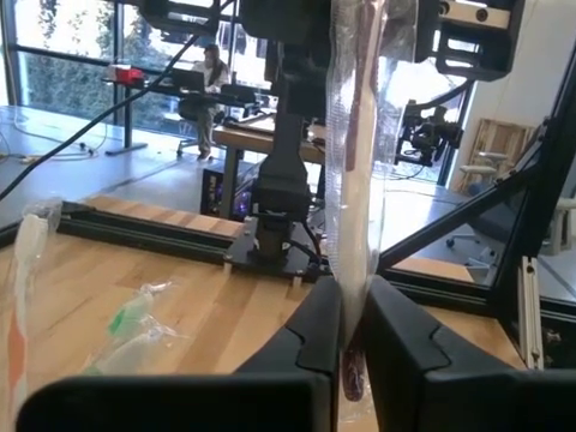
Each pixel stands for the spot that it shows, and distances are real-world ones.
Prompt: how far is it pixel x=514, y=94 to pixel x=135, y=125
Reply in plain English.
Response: From pixel x=514, y=94 to pixel x=135, y=125 it is 4.21 meters.

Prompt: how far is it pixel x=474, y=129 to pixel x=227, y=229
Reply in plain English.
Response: From pixel x=474, y=129 to pixel x=227, y=229 it is 4.08 meters.

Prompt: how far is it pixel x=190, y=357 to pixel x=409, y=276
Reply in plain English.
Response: From pixel x=190, y=357 to pixel x=409, y=276 it is 0.36 meters.

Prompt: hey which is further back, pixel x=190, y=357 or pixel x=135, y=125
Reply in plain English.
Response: Between pixel x=135, y=125 and pixel x=190, y=357, the one that lies farther from the camera is pixel x=135, y=125.

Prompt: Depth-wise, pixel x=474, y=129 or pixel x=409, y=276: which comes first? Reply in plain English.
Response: Of pixel x=474, y=129 and pixel x=409, y=276, the lower depth value goes to pixel x=409, y=276.

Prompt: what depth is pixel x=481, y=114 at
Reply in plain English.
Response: Pixel x=481, y=114 sits 4.01 meters from the camera.

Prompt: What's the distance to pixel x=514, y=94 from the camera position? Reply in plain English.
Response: The distance between the lens and pixel x=514, y=94 is 3.84 meters.

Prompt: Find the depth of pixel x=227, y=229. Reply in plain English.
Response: The depth of pixel x=227, y=229 is 0.74 meters.

